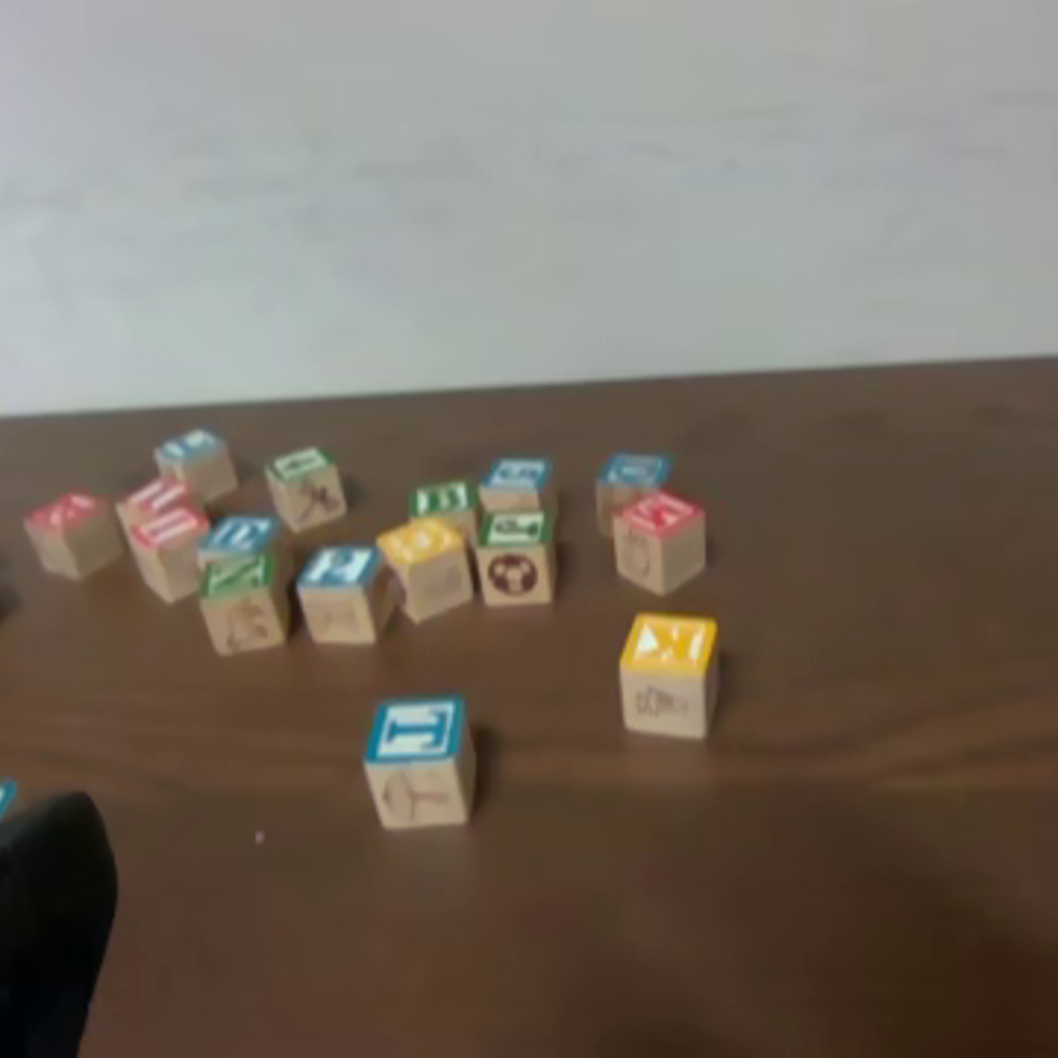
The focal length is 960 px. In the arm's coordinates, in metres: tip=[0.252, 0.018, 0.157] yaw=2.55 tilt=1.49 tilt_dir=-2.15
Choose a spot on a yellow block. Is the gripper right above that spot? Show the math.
Yellow block: at (674, 642)
Where the gripper would land: below the picture
Gap right in the picture ≈ 0.018 m
Gap up in the picture ≈ 0.208 m
Picture right, in the arm's axes = (cos(yaw), sin(yaw)) = (cos(2.55), sin(2.55)) = (-0.830, 0.558)
Picture up, in the arm's axes = (-sin(yaw), cos(yaw)) = (-0.558, -0.830)
Move = gap right × picture right + gap up × picture up = 0.018 × (-0.830, 0.558) + 0.208 × (-0.558, -0.830) = (-0.131, -0.163) m
New position = tip + move = (0.252, 0.018) + (-0.131, -0.163) = (0.121, -0.145) m
Distance to move = √((-0.131)² + (-0.163)²) = 0.209 m
Lined up (within 0.02 m)? 0.209 ≥ 0.02, so no
